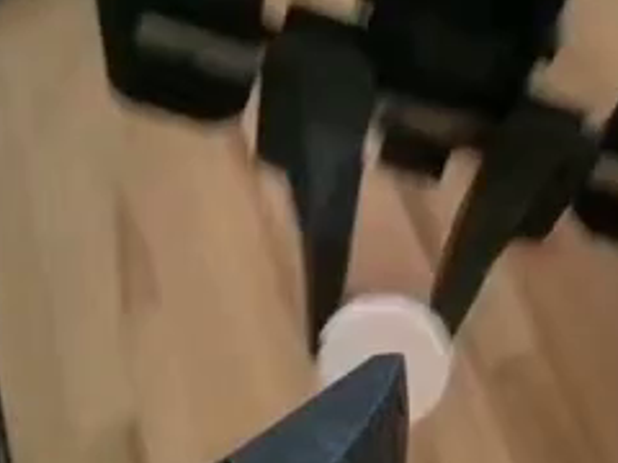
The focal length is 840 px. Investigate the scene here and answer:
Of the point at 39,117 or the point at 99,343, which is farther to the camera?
the point at 39,117

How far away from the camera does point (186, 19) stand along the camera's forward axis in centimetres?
24.4

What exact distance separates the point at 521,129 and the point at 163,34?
0.339ft

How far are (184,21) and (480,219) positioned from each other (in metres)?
0.10

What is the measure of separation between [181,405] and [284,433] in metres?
0.52

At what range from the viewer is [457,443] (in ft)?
1.65

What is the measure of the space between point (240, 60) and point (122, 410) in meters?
0.40

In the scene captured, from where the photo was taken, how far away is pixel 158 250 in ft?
2.10

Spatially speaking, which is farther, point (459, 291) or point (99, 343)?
point (99, 343)

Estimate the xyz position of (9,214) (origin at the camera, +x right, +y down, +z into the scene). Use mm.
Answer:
(-221, -12, 707)

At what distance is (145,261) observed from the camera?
2.103 ft

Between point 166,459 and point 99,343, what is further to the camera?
point 99,343

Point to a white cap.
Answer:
[382,340]

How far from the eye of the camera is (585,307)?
500 mm

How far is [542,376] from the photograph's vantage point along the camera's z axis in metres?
0.49

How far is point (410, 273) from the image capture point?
55.5cm

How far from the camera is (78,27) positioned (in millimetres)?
757

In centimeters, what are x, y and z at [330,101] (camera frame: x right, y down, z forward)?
(0.7, -3.5, 23.3)
